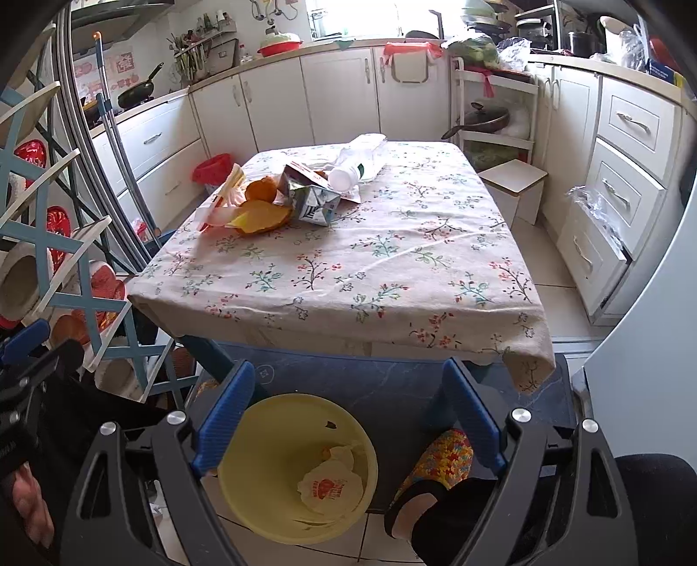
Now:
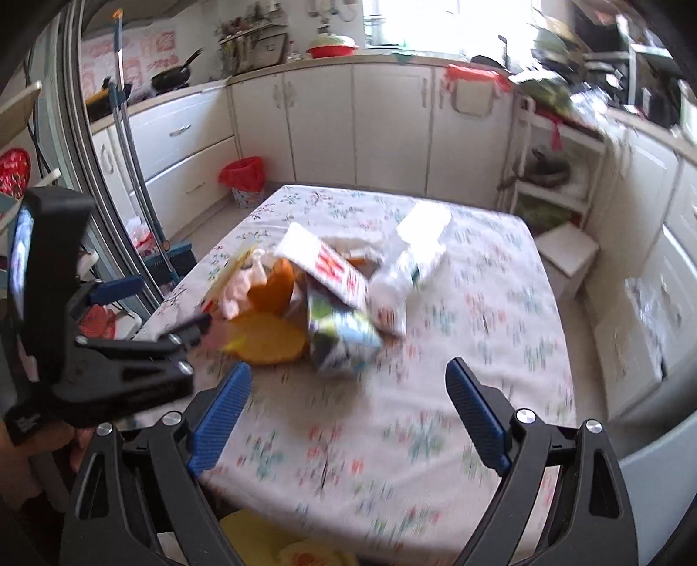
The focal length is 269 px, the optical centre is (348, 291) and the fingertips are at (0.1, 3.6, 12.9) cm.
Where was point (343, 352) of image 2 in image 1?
[314, 200]
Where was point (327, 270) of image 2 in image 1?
[298, 166]
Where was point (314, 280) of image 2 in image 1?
[290, 173]
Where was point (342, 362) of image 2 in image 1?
[315, 210]
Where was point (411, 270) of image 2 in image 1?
[357, 164]
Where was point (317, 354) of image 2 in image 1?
[297, 206]
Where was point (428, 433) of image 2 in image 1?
[385, 242]
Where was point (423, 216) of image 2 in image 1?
[363, 139]
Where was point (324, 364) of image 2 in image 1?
[302, 211]
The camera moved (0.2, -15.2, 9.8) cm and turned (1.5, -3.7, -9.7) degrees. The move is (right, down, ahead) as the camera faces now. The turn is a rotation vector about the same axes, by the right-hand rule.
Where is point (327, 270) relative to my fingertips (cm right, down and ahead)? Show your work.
Match in image 1: (298, 166)
Lens distortion: too large to triangulate
Estimated depth ≈ 24.6 cm
Right of the camera = (x − centre x) × depth ÷ focal length = (327 − 348) × 24.6 ÷ 269 = -1.9 cm
Down from the camera = (y − centre y) × depth ÷ focal length = (270 − 291) × 24.6 ÷ 269 = -1.9 cm
From the fingertips = (right, down, depth) − fingertips = (-1.9, -1.9, 24.6) − (0.1, 3.6, 12.9) = (-2.0, -5.5, 11.7) cm
If I closed now, would that point be between the fingertips? no
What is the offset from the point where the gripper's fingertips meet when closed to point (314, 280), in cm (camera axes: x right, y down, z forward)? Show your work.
Match in image 1: (290, 173)
Lens distortion: too large to triangulate
Estimated depth ≈ 24.3 cm
Right of the camera = (x − centre x) × depth ÷ focal length = (314 − 348) × 24.3 ÷ 269 = -3.1 cm
Down from the camera = (y − centre y) × depth ÷ focal length = (280 − 291) × 24.3 ÷ 269 = -1.0 cm
From the fingertips = (right, down, depth) − fingertips = (-3.1, -1.0, 24.3) − (0.1, 3.6, 12.9) = (-3.2, -4.6, 11.4) cm
If I closed now, would that point be between the fingertips? no
